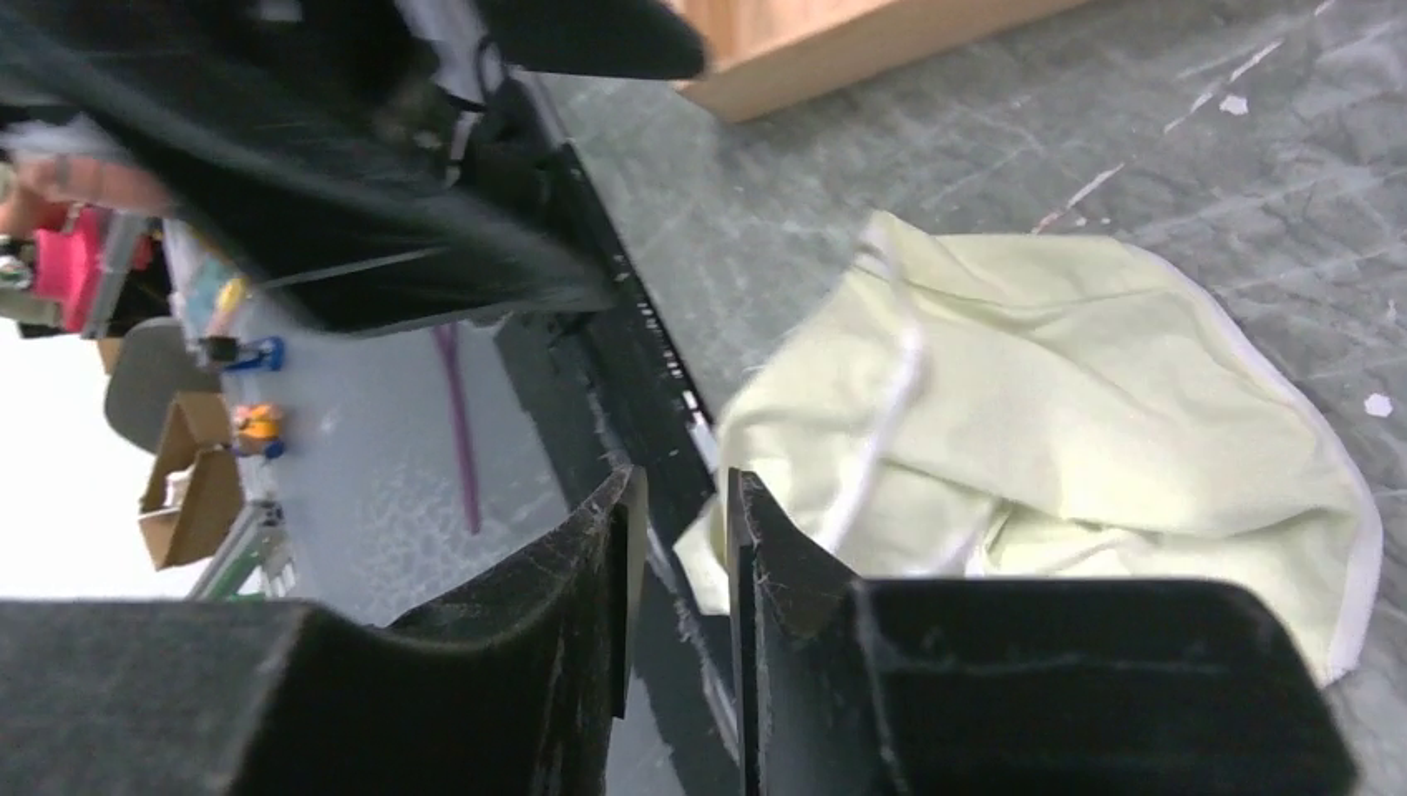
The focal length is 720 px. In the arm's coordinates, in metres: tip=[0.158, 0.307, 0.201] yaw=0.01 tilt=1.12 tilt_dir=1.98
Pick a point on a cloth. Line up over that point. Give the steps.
Cloth: at (1105, 448)
Going straight down, the gripper lands at: (960, 479)
Gap right in the image ~ 0.044 m
Gap up in the image ~ 0.012 m
Image right, in the arm's axes = (cos(yaw), sin(yaw)) = (cos(0.01), sin(0.01)) = (1.000, 0.010)
Image up, in the arm's axes = (-sin(yaw), cos(yaw)) = (-0.010, 1.000)
Move = gap right * image right + gap up * image up = 0.044 * (1.000, 0.010) + 0.012 * (-0.010, 1.000) = (0.044, 0.012) m
Goal = tip + move = (0.158, 0.307) + (0.044, 0.012) = (0.202, 0.319) m
Length of the move = sqrt(0.044**2 + 0.012**2) = 0.046 m
Lined up to begin with (within 0.02 m)? 0.046 >= 0.02, so no
